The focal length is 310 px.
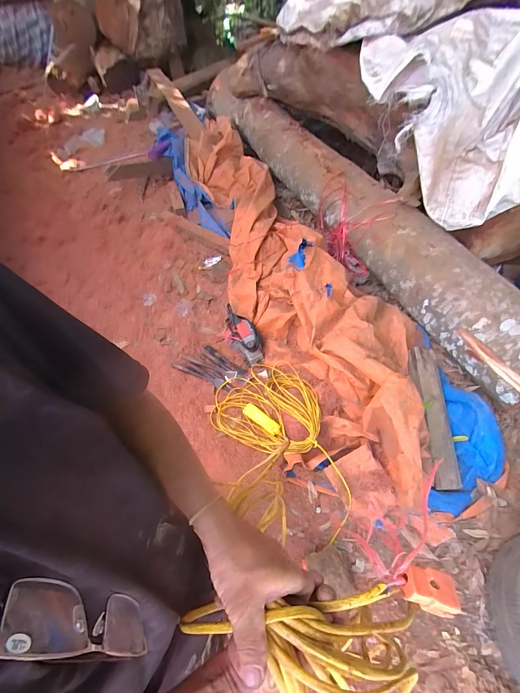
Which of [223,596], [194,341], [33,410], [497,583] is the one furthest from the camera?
[194,341]

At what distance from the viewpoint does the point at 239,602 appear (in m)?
0.235

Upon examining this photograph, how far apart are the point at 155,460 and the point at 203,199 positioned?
2.503m

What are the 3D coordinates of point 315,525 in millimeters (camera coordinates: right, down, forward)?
(221, 736, 1160)

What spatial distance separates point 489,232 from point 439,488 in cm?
131.4

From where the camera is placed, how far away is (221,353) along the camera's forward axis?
1.660 metres

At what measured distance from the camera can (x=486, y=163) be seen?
5.385 feet

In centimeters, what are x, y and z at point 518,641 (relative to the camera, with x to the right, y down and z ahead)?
(77.7, 90.0, 85.7)

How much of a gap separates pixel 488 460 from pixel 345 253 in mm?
1342

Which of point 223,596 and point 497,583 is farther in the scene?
point 497,583

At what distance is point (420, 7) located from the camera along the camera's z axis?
1.625m

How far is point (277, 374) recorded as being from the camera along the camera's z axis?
1.569 meters

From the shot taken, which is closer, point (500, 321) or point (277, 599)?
point (277, 599)

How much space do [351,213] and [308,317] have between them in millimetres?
855

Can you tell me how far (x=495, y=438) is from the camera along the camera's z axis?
129.6 cm

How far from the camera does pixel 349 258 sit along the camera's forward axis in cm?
201.1

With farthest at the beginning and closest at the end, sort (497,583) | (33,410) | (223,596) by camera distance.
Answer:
(497,583), (223,596), (33,410)

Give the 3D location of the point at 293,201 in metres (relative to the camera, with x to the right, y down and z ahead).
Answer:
(0.238, -1.054, 2.548)

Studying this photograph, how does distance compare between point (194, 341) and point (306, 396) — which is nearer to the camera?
point (306, 396)

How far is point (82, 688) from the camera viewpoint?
0.144 meters

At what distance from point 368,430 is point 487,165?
53.35 inches

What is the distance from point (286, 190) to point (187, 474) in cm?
260.9

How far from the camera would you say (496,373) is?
1399mm
